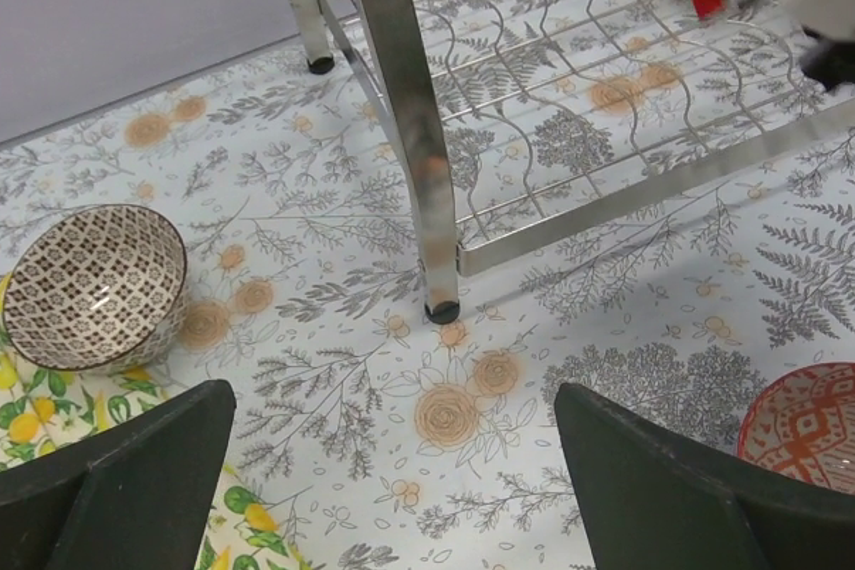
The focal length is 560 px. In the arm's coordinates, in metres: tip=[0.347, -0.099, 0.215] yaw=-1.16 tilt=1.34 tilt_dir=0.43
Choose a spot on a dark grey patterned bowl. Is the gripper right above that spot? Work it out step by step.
Dark grey patterned bowl: at (95, 301)
Spot straight below the gripper: (428, 508)
Offset right in the picture ~ -0.231 m
Offset up in the picture ~ 0.139 m
Picture right, in the arm's axes = (cos(yaw), sin(yaw)) = (cos(-1.16), sin(-1.16)) = (0.399, -0.917)
Picture up, in the arm's axes = (-sin(yaw), cos(yaw)) = (0.917, 0.399)
Move = offset right * picture right + offset up * picture up = -0.231 * (0.399, -0.917) + 0.139 * (0.917, 0.399) = (0.035, 0.267) m
Target = tip + move = (0.347, -0.099) + (0.035, 0.267) = (0.382, 0.168) m
Length of the move = sqrt(0.035**2 + 0.267**2) = 0.269 m
Lined up (within 0.02 m)? 0.269 >= 0.02, so no
